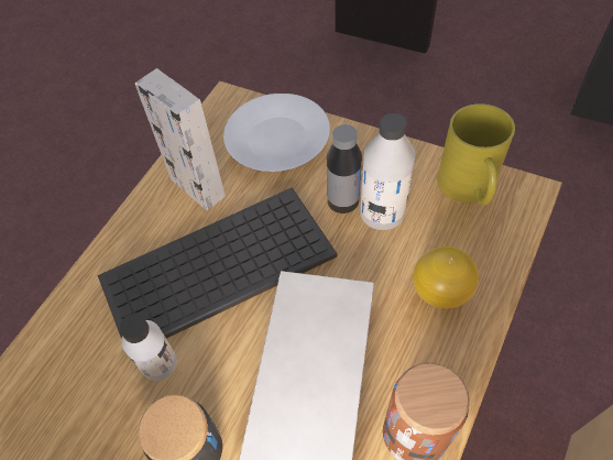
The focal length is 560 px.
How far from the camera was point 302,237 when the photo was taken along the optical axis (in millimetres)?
765

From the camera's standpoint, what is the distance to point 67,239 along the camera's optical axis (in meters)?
1.842

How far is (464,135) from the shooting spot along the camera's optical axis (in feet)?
2.644

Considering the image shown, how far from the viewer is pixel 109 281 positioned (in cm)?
73.8

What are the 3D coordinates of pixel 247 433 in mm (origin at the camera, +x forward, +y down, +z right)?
(584, 216, -63)

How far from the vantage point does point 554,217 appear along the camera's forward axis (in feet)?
5.933

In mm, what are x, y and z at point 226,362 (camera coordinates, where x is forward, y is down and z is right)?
(683, 164, -99)

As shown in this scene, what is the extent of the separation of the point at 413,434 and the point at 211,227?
1.314 ft

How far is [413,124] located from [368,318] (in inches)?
59.50

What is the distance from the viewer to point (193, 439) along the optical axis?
53.9cm

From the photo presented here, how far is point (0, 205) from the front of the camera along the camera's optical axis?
1.942m

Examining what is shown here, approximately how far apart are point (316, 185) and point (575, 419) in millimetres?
1053

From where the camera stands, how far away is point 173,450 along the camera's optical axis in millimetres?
533

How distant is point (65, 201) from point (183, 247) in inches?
53.44

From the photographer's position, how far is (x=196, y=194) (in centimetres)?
80.5

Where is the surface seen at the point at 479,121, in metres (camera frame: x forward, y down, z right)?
(0.784, -0.143, 0.227)
